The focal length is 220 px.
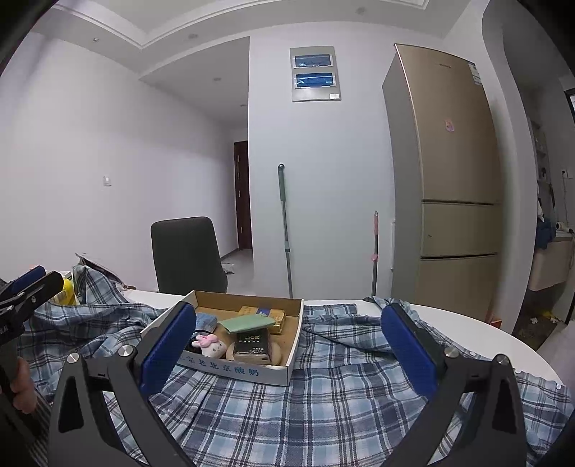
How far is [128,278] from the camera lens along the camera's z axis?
1.68 m

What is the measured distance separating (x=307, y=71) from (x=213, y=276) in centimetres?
150.2

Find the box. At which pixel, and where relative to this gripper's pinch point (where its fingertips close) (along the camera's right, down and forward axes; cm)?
(252, 372), offset (-4.4, 13.0, 11.1)

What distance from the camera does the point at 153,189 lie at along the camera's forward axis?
6.680 ft

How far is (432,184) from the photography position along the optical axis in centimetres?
77.8

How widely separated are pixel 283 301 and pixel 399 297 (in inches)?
41.15

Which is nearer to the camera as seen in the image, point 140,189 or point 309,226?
point 309,226

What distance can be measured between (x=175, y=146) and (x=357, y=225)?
2328 mm

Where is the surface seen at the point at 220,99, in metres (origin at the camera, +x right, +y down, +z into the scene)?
(-0.938, -1.980, 2.562)

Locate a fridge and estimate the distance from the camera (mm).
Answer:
[449, 180], 752 mm

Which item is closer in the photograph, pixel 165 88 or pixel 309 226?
pixel 309 226

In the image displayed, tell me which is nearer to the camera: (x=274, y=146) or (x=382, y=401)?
(x=382, y=401)

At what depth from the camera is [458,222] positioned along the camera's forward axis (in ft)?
2.54

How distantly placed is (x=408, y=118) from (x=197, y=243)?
1233 mm

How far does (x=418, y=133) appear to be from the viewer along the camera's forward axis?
29.56 inches

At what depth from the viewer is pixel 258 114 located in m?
1.34

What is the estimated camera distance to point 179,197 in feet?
8.26

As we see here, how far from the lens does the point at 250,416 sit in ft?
0.62

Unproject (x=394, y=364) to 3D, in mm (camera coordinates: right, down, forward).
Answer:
(151, 174, 248)
